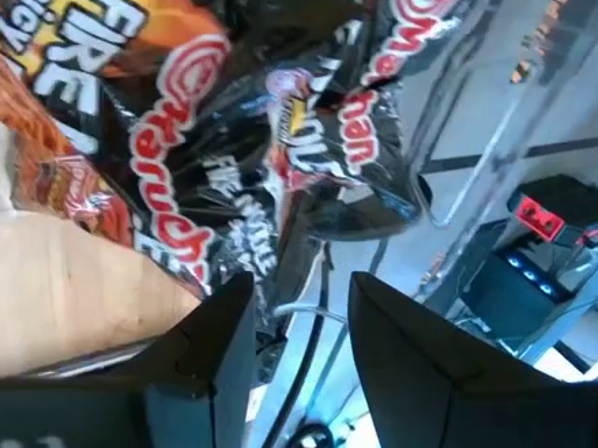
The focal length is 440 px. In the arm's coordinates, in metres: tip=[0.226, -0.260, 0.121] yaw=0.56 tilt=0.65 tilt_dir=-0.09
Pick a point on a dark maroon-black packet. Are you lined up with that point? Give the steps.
Dark maroon-black packet: at (215, 131)
Going straight down, the gripper lands at: (243, 218)
Error right in the image ≈ -0.002 m
Error up in the image ≈ 0.025 m
Image right, in the arm's axes = (cos(yaw), sin(yaw)) = (cos(0.56), sin(0.56)) = (0.847, 0.531)
Image up, in the arm's axes = (-sin(yaw), cos(yaw)) = (-0.531, 0.847)
Move = error right × image right + error up × image up = -0.002 × (0.847, 0.531) + 0.025 × (-0.531, 0.847) = (-0.015, 0.020) m
Goal = tip + move = (0.226, -0.260) + (-0.015, 0.020) = (0.211, -0.240) m
Length of the move = √((-0.015)² + 0.020²) = 0.025 m
Lined up (within 0.02 m)? 0.025 ≥ 0.02, so no
